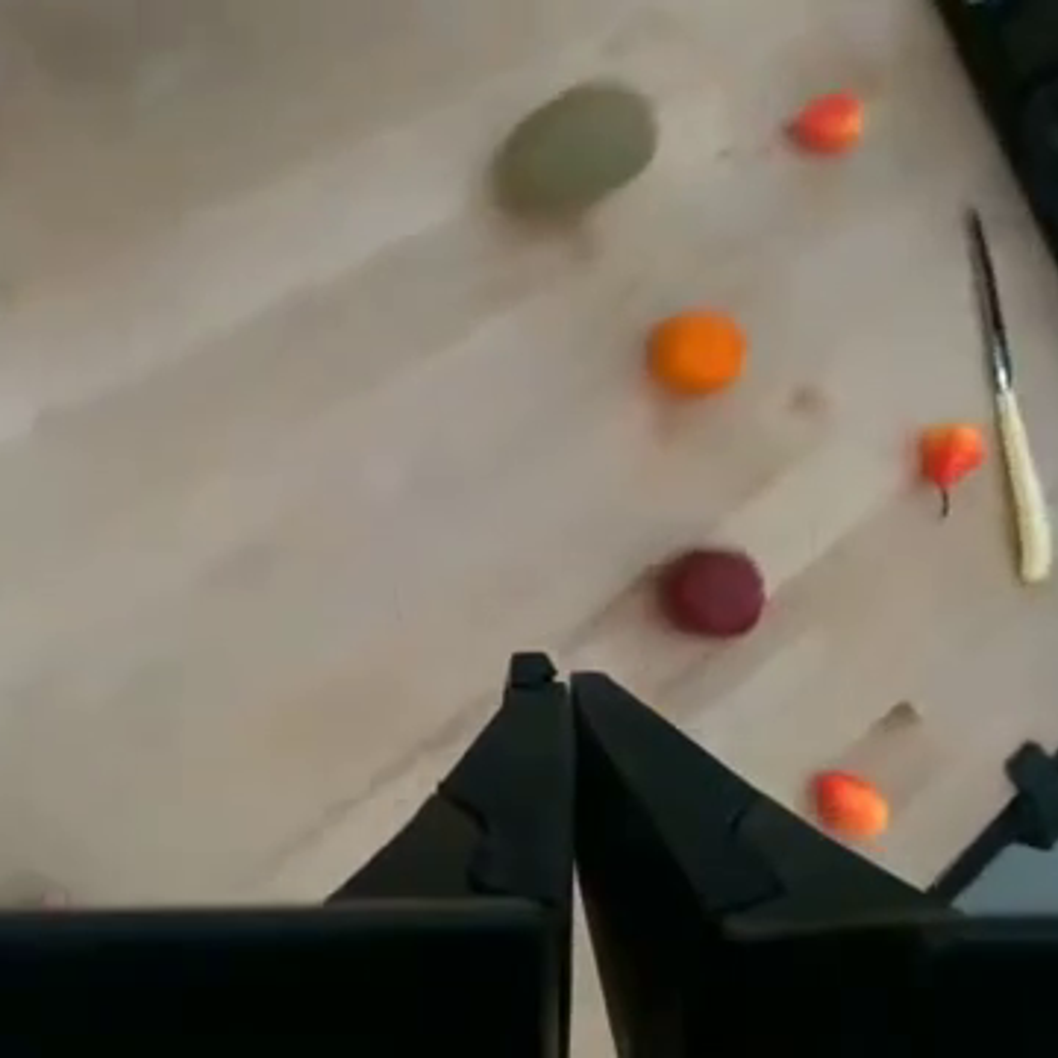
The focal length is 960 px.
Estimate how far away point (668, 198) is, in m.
0.469
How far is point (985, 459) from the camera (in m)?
0.540
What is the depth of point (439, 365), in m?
0.418
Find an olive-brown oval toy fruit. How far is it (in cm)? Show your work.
Location: (577, 148)
Edges: (499, 201), (649, 101)
Apparent size = √((649 − 499)² + (201 − 101)²) = 180 px
True size ≈ 7.8 cm
Depth = focal length × true size / apparent size = 960 × 7.8 / 180 = 41.6 cm
